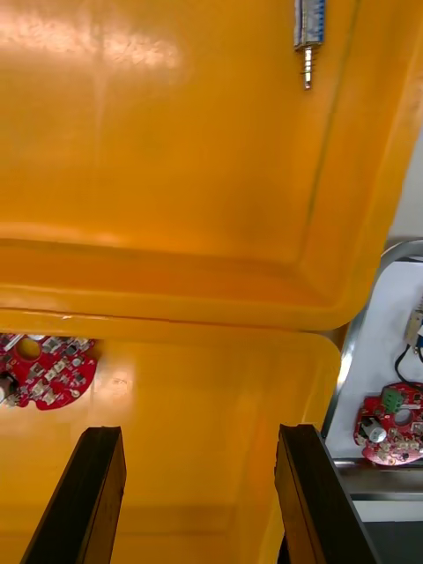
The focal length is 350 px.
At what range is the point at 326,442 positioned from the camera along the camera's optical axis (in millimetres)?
334

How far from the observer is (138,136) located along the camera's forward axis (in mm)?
225

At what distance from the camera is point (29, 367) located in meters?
0.266

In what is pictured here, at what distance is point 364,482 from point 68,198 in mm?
368

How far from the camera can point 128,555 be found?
0.338 meters

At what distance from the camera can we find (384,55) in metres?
0.184

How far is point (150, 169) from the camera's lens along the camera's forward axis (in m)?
0.233

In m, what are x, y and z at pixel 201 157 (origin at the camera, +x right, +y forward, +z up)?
(-0.001, 0.233, 0.078)

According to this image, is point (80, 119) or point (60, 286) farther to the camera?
point (80, 119)

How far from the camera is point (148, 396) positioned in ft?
0.976

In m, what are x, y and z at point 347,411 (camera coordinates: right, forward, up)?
(0.135, 0.322, -0.129)

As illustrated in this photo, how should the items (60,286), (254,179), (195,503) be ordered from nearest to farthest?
(60,286) → (254,179) → (195,503)

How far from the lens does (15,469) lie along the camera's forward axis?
31.3 cm

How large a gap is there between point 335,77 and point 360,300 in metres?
0.145

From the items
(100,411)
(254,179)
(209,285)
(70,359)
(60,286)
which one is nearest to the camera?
(60,286)

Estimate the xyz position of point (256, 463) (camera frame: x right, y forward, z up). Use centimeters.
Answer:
(4.8, 31.4, -17.3)

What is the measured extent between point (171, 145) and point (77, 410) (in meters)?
0.230

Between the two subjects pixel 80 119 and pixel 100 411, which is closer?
pixel 80 119

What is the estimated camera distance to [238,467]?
337mm

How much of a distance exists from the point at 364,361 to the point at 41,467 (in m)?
0.307

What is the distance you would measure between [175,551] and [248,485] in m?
0.111

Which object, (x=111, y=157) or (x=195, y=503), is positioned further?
(x=195, y=503)

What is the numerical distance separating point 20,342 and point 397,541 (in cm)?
47.1
